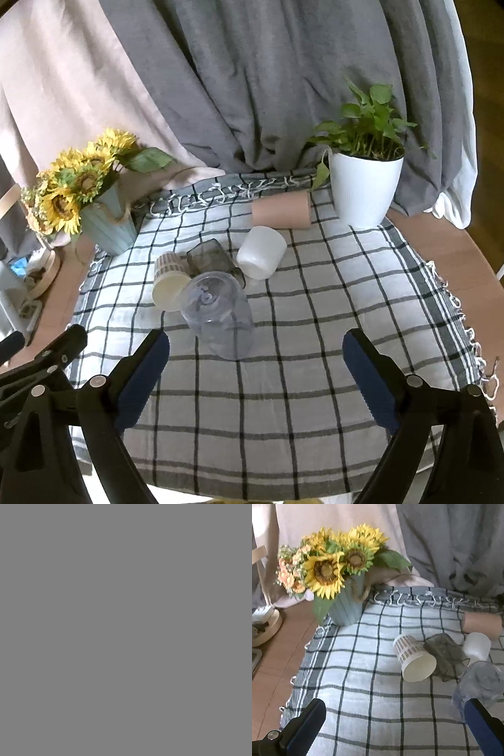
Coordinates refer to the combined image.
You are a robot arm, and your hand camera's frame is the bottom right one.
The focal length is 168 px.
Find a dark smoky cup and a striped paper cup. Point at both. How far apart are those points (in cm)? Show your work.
Dark smoky cup: pixel (444, 654), depth ≈ 33.8 cm
Striped paper cup: pixel (414, 658), depth ≈ 30.4 cm
Gap in the image plane ≈ 6.8 cm
Depth gap = 33.8 - 30.4 = 3.4 cm
Straight-line distance = √(gap in the image plane² + depth gap²) = √(6.8² + 3.4²) = 7.6 cm
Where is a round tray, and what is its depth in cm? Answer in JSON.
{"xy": [265, 628], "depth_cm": 42.7}
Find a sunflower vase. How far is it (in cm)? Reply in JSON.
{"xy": [345, 603], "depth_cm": 39.8}
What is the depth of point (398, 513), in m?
0.394
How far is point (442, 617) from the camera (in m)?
0.493
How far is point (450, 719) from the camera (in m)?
0.287
